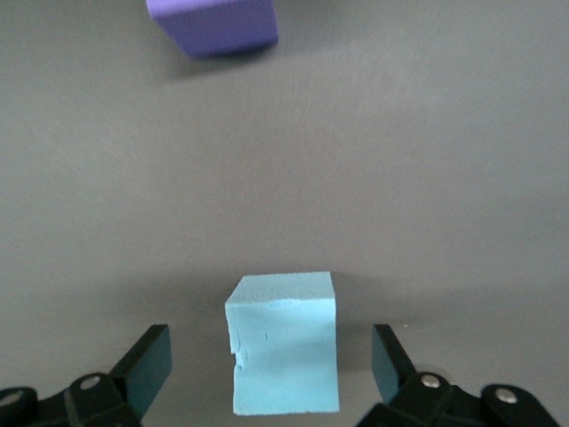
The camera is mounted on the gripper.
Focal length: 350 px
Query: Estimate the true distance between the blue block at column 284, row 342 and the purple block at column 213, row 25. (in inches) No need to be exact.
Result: 7
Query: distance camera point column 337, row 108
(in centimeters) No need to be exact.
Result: 23
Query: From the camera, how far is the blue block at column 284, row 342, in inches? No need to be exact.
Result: 7
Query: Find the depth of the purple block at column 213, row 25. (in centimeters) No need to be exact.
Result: 19
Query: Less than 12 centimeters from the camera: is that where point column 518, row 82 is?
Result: no
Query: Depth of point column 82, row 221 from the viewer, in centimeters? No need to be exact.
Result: 24
